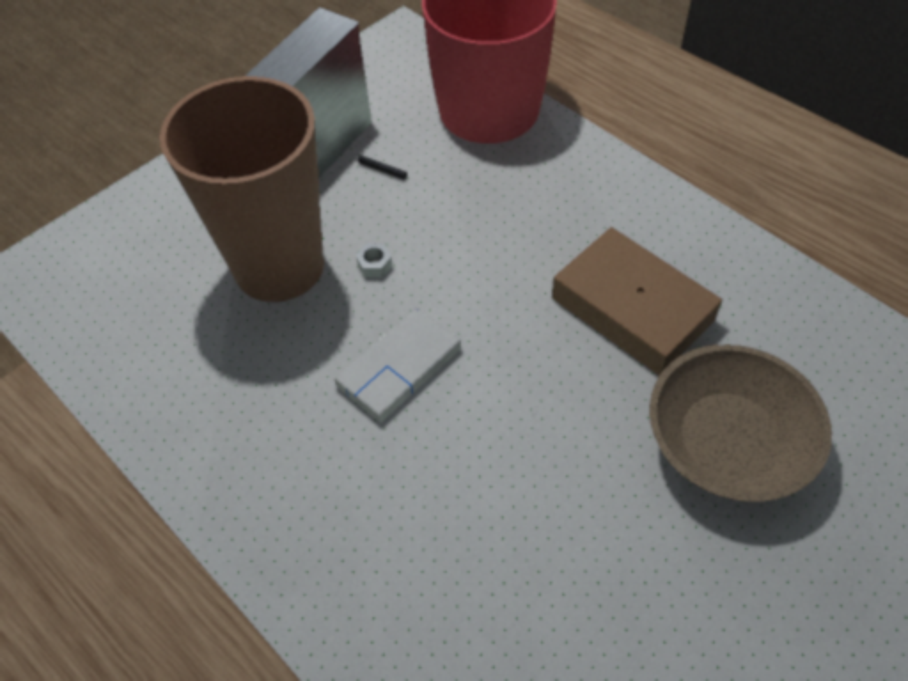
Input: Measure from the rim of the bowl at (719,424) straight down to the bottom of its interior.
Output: 1.9 centimetres
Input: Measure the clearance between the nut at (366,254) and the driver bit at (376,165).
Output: 6.3 centimetres
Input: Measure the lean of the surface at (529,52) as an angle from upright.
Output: 2 degrees
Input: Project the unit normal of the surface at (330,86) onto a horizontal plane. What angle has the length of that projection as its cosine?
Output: 0 degrees
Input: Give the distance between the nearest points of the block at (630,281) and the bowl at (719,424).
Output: 0.7 centimetres
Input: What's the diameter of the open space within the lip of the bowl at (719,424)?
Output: 8.4 centimetres
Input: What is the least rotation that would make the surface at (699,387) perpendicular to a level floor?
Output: 48 degrees
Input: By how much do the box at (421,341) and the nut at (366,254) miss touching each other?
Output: 3.6 centimetres
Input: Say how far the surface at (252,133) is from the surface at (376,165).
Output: 10.8 centimetres
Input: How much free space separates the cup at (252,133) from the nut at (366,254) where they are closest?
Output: 2.0 centimetres
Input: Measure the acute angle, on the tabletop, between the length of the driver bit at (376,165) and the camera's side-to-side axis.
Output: 28 degrees
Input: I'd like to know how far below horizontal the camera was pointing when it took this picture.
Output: 56 degrees
